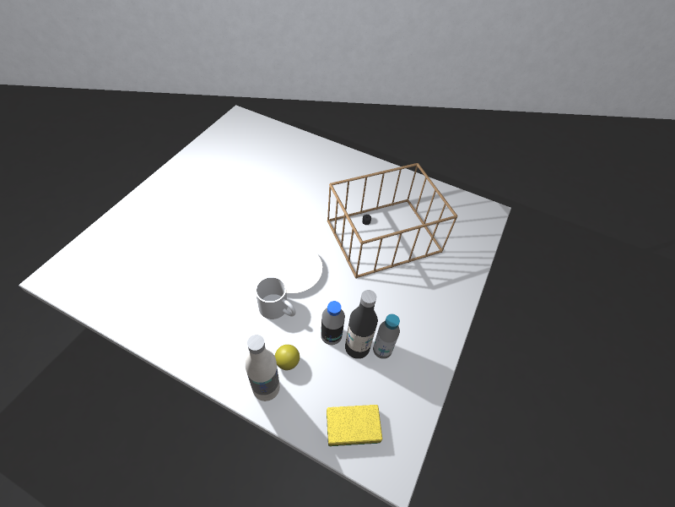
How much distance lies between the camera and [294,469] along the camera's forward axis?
1.597 metres

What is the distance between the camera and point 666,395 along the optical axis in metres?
1.865

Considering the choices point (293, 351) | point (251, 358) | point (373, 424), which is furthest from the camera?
point (293, 351)

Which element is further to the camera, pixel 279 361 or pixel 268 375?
pixel 279 361

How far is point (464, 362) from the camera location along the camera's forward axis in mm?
1907

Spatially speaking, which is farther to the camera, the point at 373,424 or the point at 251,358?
the point at 373,424

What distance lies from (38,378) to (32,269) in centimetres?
62.1

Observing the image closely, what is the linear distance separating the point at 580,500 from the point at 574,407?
0.368 metres

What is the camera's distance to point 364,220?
3.954 feet

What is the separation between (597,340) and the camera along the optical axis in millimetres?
2017

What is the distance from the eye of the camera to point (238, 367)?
93.2cm

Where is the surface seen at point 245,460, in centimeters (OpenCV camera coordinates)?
(-35.8, 81.1, 160.5)

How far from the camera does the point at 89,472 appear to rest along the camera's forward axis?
1.550 m

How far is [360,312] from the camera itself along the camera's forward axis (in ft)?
2.703

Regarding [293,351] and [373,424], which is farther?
[293,351]

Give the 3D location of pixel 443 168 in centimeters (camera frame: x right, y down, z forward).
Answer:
(70.4, -56.4, 272.6)

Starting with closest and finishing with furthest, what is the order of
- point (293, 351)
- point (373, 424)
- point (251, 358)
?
1. point (251, 358)
2. point (373, 424)
3. point (293, 351)

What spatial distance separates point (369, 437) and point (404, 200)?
27.87 inches

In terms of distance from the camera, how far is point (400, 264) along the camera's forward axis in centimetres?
112.8

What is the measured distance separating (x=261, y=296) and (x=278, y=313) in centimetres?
6.7

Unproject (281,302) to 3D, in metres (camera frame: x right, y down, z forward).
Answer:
(-0.132, 0.114, 0.965)

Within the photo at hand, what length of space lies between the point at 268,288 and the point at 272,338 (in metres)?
0.124

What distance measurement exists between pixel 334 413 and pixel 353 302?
29.1cm
